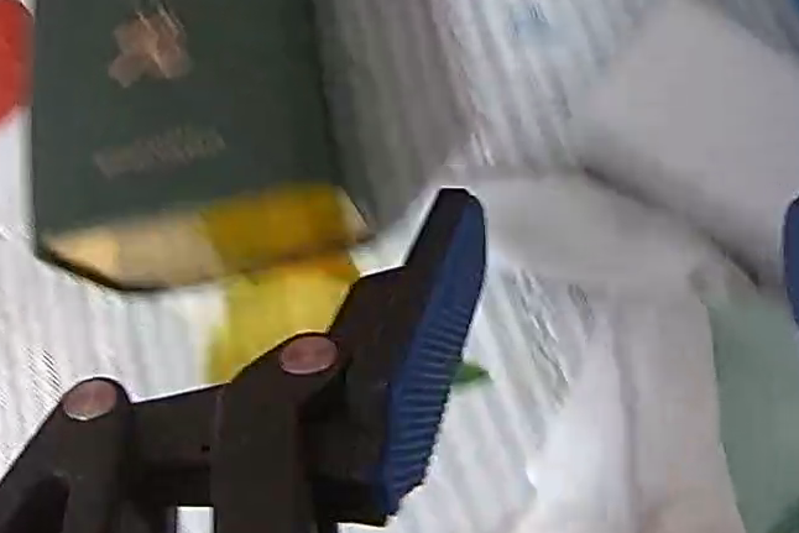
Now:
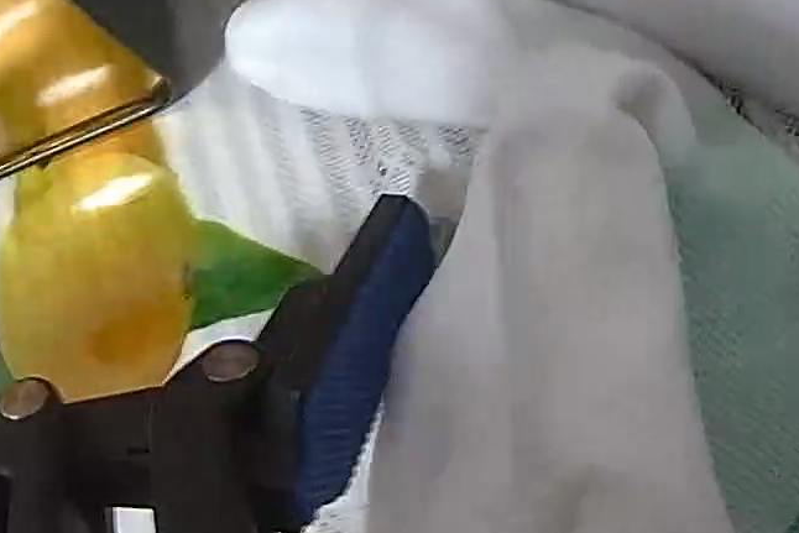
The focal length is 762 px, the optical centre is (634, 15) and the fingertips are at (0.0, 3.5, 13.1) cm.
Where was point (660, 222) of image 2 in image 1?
[708, 355]
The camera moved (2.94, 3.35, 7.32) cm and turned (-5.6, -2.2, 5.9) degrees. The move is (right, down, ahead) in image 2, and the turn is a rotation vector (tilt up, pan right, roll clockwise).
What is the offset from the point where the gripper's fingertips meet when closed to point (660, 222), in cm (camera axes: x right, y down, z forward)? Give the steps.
Match in image 1: (708, 355)
Lens distortion: too large to triangulate
Depth ≈ 10.5 cm
Right of the camera = (x - centre x) × depth / focal length = (660 - 634) × 10.5 / 762 = 0.4 cm
Down from the camera = (y - centre y) × depth / focal length = (222 - 15) × 10.5 / 762 = 2.9 cm
From the fingertips = (right, down, depth) - fingertips = (0.4, 2.9, 10.5) - (0.0, 3.5, 13.1) = (0.4, -0.6, -2.6) cm
Between the fingers? maybe
